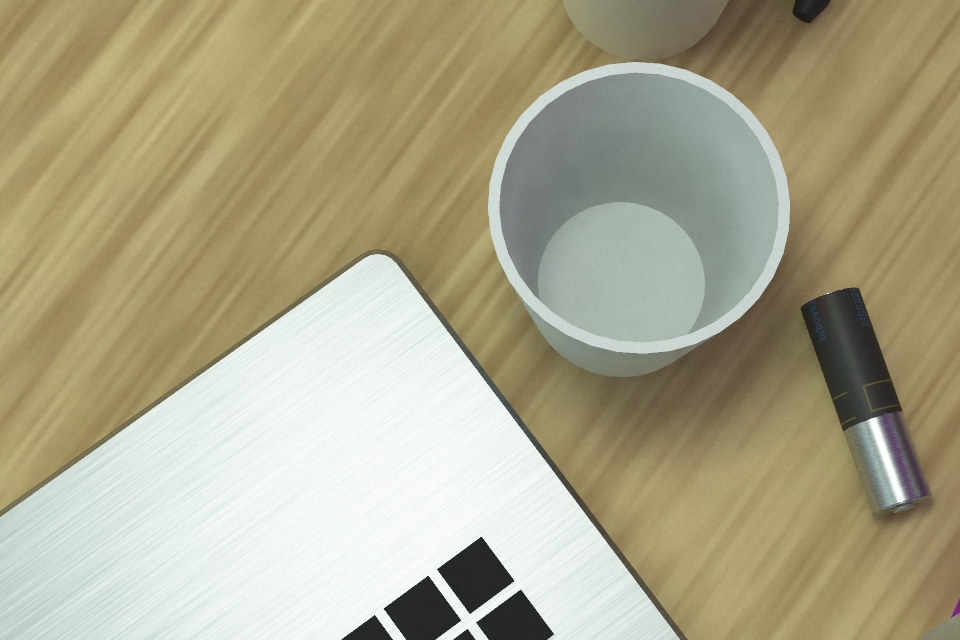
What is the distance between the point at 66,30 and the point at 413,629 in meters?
0.215

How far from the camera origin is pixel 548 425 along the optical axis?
72.8cm

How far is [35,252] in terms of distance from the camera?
2.429 ft

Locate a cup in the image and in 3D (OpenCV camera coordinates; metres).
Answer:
(637, 214), at (0.047, -0.032, 0.738)

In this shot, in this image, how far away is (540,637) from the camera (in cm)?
70.1

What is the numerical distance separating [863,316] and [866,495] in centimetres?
5.2

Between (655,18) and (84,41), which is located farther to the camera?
(84,41)

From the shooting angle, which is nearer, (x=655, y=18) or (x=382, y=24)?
(x=655, y=18)

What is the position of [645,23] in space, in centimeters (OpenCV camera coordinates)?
(4.8, -8.6, 70.8)

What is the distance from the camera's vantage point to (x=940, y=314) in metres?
0.735

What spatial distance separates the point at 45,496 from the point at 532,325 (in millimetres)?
152

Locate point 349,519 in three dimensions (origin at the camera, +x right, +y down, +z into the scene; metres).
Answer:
(-0.038, 0.058, 0.710)

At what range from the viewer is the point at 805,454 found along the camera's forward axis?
0.726 meters

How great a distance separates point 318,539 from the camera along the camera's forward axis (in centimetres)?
70.9

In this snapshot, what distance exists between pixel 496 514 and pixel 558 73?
0.459 feet

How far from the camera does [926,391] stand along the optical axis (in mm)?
730

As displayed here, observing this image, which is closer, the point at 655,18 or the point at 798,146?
the point at 655,18

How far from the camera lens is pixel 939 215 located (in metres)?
0.742
